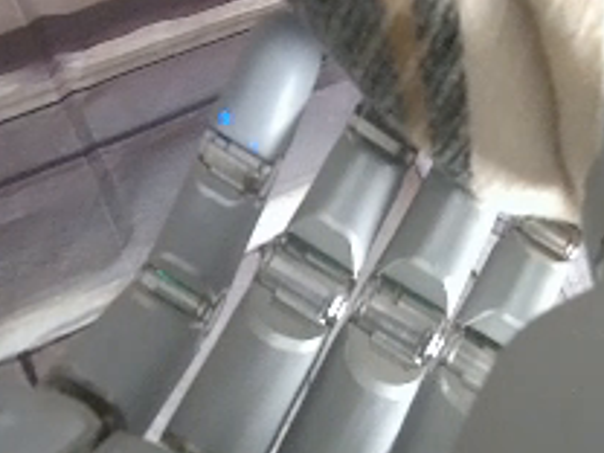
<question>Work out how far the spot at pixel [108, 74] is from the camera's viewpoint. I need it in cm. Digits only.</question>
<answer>55.1</answer>
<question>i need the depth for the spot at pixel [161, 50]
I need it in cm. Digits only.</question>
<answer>56.4</answer>
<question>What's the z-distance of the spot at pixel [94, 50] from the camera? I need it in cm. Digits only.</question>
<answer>55.8</answer>
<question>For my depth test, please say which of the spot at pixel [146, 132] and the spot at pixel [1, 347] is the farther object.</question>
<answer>spot at pixel [146, 132]</answer>
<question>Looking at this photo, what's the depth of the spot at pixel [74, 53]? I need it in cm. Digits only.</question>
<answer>55.5</answer>
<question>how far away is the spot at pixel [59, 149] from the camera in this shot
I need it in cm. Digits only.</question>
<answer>52.3</answer>
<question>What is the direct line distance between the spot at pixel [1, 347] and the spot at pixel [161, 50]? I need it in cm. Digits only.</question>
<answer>25.3</answer>
